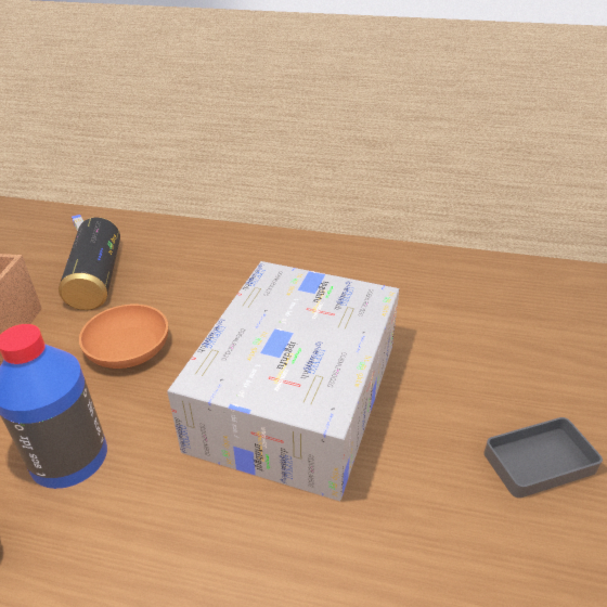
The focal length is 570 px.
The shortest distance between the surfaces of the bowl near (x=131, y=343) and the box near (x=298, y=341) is 7 cm.
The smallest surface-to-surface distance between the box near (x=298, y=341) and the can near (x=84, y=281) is 18 cm.
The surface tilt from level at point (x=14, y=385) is 54 deg.
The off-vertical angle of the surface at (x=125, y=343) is 90 deg.
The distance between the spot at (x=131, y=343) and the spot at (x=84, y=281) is 9 cm.
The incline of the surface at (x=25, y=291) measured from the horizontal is 90 deg.
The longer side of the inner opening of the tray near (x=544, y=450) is 8 cm.
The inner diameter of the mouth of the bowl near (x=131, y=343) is 9 cm.
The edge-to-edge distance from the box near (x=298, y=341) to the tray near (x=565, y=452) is 11 cm.
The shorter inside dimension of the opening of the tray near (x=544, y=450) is 5 cm.
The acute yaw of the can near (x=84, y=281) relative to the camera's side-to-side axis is 83 deg.
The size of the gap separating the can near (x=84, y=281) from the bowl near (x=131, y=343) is 3 cm.
